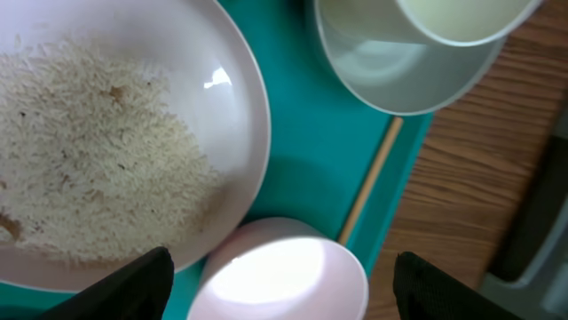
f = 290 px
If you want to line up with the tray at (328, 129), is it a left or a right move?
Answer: right
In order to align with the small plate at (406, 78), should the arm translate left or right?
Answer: right
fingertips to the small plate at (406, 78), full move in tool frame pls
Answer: 8.0 cm right, 3.8 cm up and 12.1 cm forward
